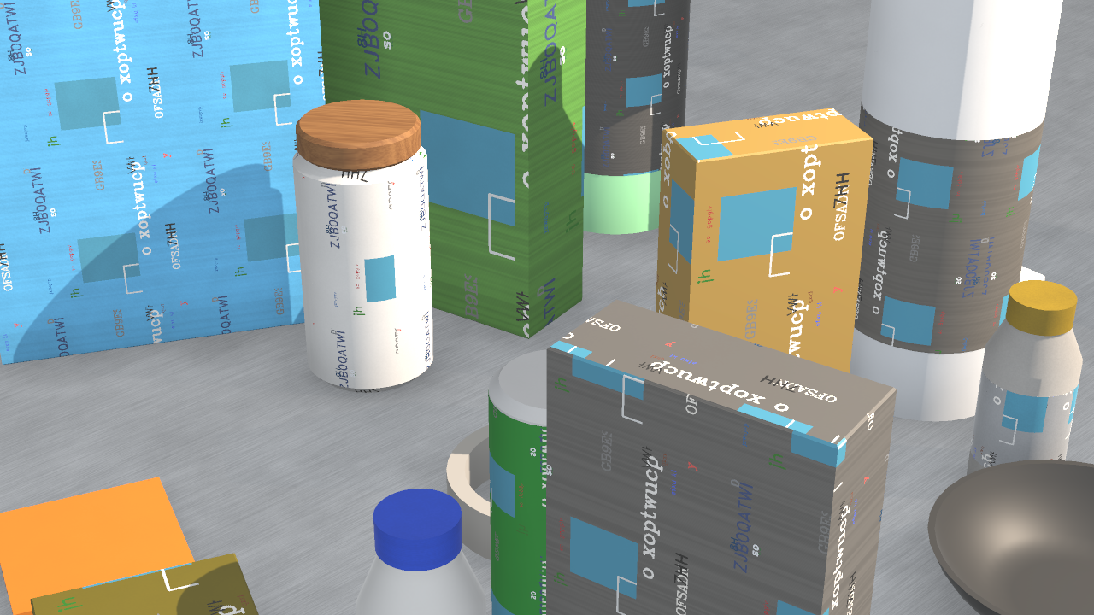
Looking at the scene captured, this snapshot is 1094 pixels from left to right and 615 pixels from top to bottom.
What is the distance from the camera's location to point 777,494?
0.487 m

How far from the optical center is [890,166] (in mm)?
797

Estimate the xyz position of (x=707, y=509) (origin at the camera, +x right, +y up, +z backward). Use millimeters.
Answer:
(49, -62, -505)

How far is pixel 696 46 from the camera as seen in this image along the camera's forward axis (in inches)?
53.33

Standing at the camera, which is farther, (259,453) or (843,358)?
(259,453)

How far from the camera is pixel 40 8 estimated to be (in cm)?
81.4

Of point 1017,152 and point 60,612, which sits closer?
point 60,612

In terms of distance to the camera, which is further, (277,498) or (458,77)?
(458,77)

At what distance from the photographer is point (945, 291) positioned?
2.662ft

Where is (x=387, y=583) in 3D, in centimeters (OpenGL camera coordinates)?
(-5.4, -9.4, -56.1)

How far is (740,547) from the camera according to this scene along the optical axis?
504mm

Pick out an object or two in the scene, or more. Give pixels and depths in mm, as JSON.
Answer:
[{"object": "bottle", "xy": [1028, 379], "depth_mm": 750}]

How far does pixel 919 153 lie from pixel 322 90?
31.3 centimetres

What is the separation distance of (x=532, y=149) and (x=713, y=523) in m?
0.398

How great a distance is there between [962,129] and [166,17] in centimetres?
39.6

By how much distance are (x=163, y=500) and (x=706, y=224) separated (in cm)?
28.6

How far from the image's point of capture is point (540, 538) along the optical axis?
0.625 meters

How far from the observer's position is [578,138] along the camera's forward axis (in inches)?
35.73
